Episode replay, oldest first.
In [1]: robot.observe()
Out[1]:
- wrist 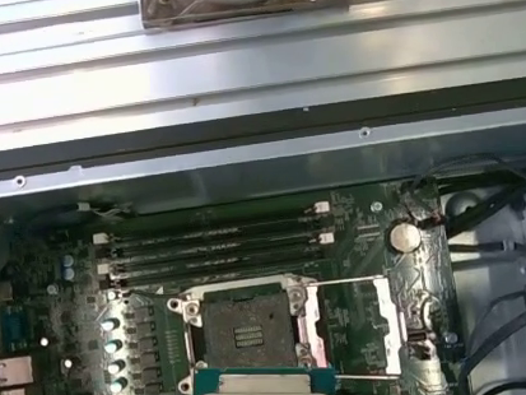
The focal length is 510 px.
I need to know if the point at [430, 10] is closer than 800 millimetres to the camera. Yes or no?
Yes
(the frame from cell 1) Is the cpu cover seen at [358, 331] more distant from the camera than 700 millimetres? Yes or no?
No
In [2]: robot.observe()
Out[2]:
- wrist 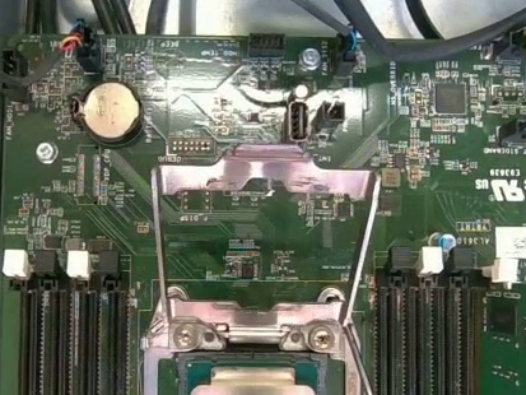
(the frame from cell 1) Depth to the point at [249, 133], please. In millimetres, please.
The scene depth at the point at [249, 133] is 203 millimetres.
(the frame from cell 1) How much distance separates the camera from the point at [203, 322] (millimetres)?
The camera's distance to the point at [203, 322] comes out to 331 millimetres.
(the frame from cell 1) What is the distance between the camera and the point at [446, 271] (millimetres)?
Measured from the camera, the point at [446, 271] is 346 millimetres away.
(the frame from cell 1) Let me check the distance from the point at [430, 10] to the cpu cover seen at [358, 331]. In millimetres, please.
The distance separating the point at [430, 10] and the cpu cover seen at [358, 331] is roughly 246 millimetres.
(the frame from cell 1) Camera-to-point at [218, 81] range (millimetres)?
The camera is separated from the point at [218, 81] by 388 millimetres.
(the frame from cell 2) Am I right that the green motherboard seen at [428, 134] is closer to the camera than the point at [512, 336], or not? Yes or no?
No
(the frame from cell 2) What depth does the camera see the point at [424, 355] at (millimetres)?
Measured from the camera, the point at [424, 355] is 175 millimetres away.
